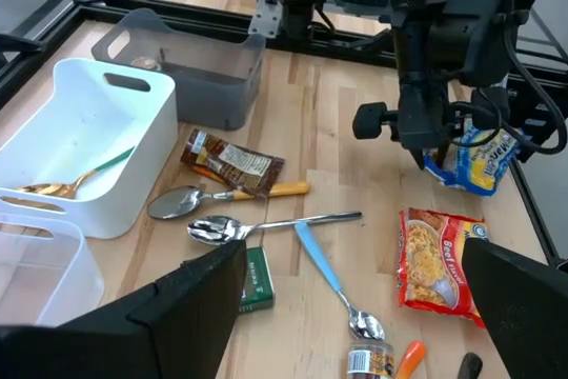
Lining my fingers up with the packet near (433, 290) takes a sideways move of 10.0 centimeters to the right.
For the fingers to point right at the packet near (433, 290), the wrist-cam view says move down.
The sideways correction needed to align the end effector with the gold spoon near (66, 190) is 29.9 centimeters to the left.
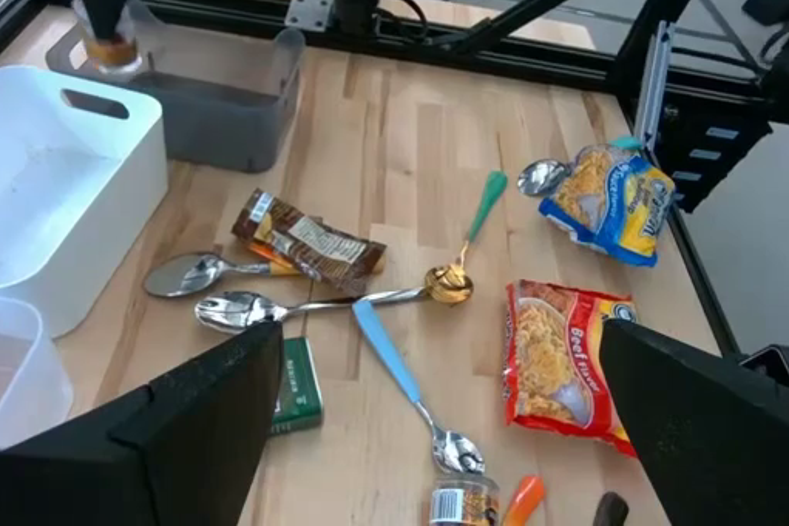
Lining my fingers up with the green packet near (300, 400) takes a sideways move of 7.5 centimeters to the left.
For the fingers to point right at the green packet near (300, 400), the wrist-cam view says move down.
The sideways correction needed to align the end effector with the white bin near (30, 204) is 32.0 centimeters to the left.
